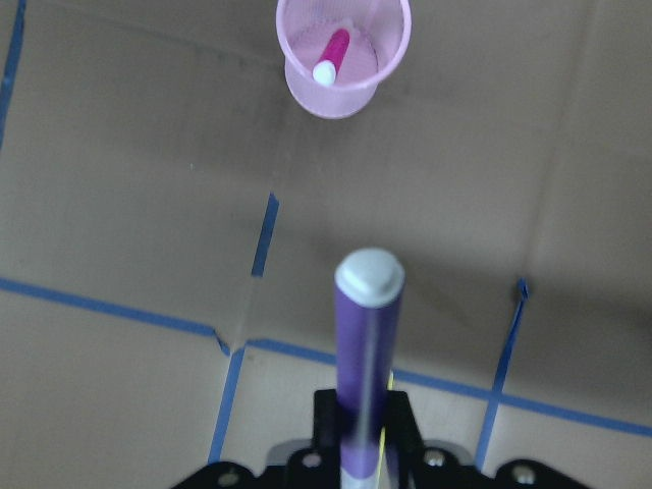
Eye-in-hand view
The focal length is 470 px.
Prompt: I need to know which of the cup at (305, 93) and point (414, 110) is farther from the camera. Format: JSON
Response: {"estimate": "point (414, 110)"}

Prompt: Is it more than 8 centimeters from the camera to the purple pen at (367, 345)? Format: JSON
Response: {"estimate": true}

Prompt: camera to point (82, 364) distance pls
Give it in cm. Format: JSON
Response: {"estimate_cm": 39.9}

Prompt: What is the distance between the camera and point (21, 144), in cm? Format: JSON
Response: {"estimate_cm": 41.6}

